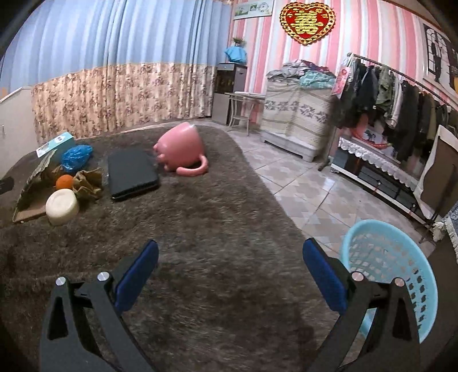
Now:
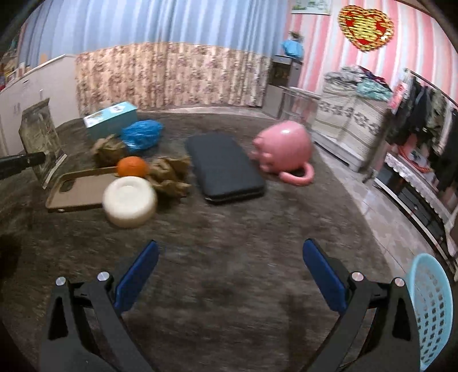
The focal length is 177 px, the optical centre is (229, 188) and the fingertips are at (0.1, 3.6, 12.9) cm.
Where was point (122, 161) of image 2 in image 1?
[59, 179]
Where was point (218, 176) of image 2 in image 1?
[121, 179]
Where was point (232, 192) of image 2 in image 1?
[128, 190]
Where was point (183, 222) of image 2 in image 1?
[93, 216]
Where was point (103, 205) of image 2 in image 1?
[46, 212]
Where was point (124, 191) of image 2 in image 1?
[57, 200]
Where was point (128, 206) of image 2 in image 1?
[58, 209]
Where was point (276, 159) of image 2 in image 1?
[168, 157]
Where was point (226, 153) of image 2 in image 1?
[134, 161]
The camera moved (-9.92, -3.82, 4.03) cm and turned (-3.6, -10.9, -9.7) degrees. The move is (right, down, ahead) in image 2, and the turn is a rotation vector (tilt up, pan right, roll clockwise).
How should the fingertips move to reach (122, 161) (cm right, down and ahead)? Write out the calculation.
Same point in image 1: (59, 179)
Lens distortion: too large to triangulate
Estimated depth ≈ 19.5 cm
Right of the camera ≈ -13.7 cm
Down from the camera ≈ -3.5 cm
From the fingertips = (right, down, depth) - fingertips = (-13.7, -3.5, 19.5) - (0.1, 3.6, 12.9) = (-13.8, -7.1, 6.6) cm
Between the fingers? no
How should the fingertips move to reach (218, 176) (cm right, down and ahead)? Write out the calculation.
Same point in image 1: (121, 179)
Lens distortion: too large to triangulate
Estimated depth ≈ 22.2 cm
Right of the camera = (x - centre x) · depth / focal length = (218 - 229) · 22.2 / 177 = -1.4 cm
Down from the camera = (y - centre y) · depth / focal length = (176 - 188) · 22.2 / 177 = -1.5 cm
From the fingertips = (right, down, depth) - fingertips = (-1.4, -1.5, 22.2) - (0.1, 3.6, 12.9) = (-1.5, -5.1, 9.3) cm
Between the fingers? no
